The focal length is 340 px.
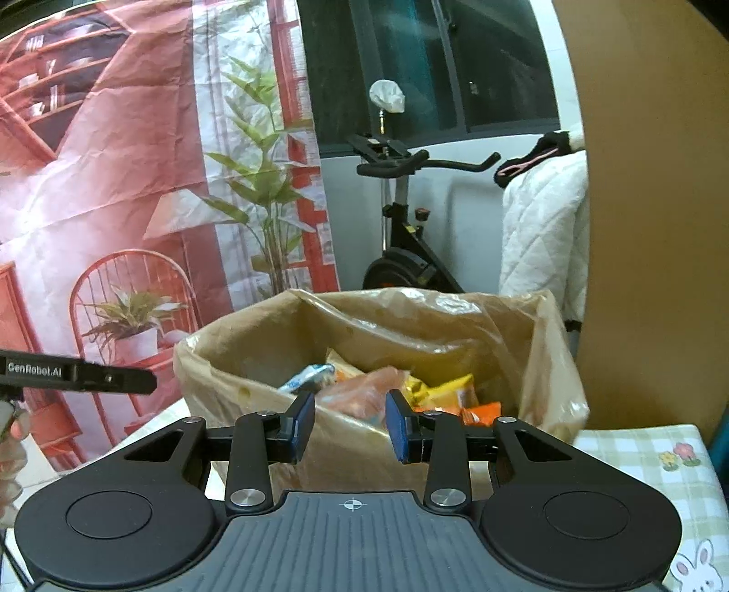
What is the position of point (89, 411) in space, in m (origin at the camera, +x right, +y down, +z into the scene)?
(-0.810, 0.295, 0.802)

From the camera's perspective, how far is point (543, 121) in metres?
0.916

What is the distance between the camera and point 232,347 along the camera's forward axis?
1.050 feet

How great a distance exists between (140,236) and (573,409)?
1012 mm

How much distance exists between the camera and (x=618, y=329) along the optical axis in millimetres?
410

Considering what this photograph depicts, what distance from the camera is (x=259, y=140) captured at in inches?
36.59

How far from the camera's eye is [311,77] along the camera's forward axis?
1.388 meters

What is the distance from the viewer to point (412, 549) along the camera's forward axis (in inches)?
1.78

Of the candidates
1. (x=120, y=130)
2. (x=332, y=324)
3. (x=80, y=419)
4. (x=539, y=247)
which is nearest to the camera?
(x=332, y=324)

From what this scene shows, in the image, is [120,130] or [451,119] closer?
[120,130]

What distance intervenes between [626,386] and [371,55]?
1.873 m

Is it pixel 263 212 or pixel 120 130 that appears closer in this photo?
pixel 120 130

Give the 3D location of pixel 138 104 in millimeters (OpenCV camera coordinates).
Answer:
(-606, -607, 690)

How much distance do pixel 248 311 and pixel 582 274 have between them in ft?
2.063

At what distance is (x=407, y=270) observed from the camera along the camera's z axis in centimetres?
121.5

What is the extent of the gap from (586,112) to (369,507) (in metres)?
0.548

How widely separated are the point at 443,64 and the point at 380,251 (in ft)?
3.252

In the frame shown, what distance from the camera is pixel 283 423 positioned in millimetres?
99

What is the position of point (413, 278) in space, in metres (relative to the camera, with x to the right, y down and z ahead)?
(0.221, -0.136, 1.196)

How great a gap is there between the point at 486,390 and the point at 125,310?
946 mm

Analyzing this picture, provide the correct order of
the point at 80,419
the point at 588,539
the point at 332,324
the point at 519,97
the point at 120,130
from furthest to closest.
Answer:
the point at 519,97 → the point at 80,419 → the point at 120,130 → the point at 332,324 → the point at 588,539

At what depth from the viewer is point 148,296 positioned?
2.840 ft

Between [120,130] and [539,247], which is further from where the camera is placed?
[120,130]
